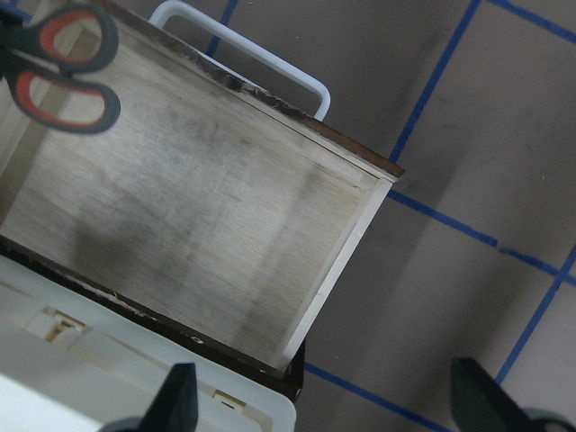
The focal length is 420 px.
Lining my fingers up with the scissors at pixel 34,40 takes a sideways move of 0.185 meters to the left.
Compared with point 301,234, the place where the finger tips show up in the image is lower.
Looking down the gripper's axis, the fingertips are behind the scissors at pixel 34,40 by 0.134 meters.
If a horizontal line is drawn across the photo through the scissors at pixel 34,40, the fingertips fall below it.
